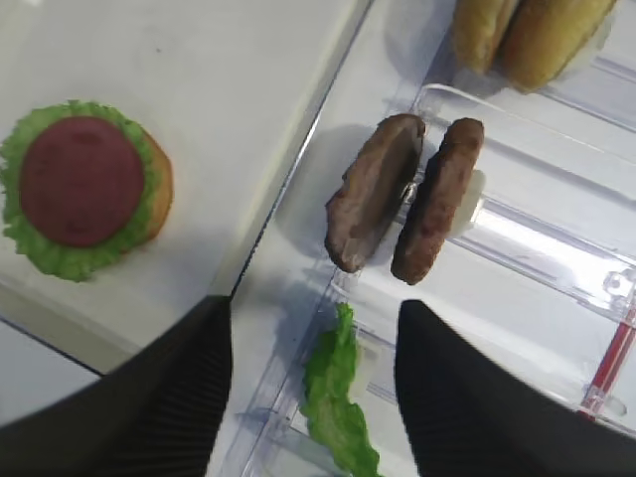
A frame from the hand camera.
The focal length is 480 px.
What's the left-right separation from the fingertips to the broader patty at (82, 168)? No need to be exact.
Taken left-right from the claw, the broader patty at (82, 168) is located 15 cm left.
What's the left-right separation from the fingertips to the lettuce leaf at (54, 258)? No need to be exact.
Taken left-right from the claw, the lettuce leaf at (54, 258) is located 17 cm left.
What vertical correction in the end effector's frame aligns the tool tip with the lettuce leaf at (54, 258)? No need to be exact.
The up/down offset of the lettuce leaf at (54, 258) from the tool axis, in the gripper's frame, is 7 cm down.
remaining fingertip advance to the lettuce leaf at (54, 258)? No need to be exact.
Ignoring sideways offset, the lettuce leaf at (54, 258) is ahead of the fingertips along the tool axis by 18 cm.
